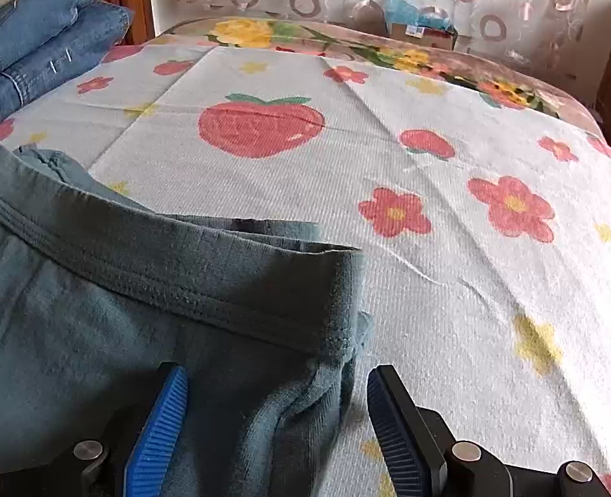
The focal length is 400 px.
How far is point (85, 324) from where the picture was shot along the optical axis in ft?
0.41

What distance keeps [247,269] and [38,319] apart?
78 mm

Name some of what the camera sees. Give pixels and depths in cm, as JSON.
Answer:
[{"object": "pants", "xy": [53, 336], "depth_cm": 12.1}]

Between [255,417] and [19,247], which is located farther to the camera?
[19,247]

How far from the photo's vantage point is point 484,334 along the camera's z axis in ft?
0.50

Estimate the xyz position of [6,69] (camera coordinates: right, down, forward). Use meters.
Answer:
(-0.240, -0.155, 0.255)

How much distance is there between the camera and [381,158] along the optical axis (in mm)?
230

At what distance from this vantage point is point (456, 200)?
0.21m

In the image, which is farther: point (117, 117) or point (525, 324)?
point (117, 117)

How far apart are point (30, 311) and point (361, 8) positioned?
2088 millimetres

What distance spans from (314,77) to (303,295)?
23.7 cm

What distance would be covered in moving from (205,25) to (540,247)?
1.39m

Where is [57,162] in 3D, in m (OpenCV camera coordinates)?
(-0.127, -0.048, 0.186)

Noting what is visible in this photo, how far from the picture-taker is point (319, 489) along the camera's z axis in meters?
0.10

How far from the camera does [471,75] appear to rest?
1146mm

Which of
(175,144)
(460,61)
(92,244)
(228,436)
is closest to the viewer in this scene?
(228,436)

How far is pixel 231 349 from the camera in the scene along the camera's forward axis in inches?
4.81

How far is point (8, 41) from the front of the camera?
244 mm
